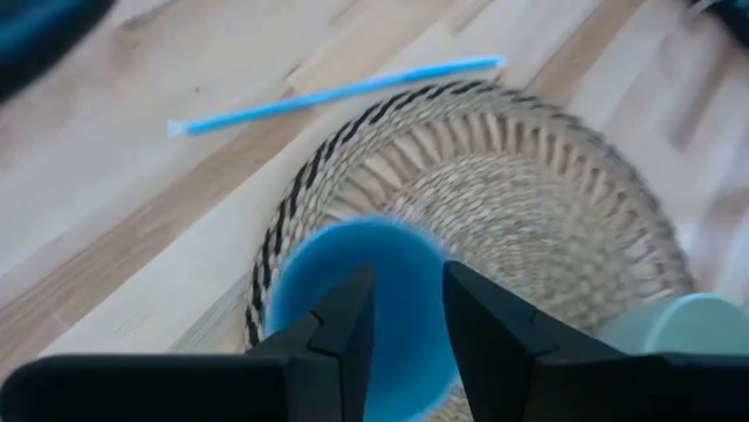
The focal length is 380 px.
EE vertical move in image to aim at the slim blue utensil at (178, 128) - Up.
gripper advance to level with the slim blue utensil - 0.15 meters.
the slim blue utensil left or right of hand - Left.
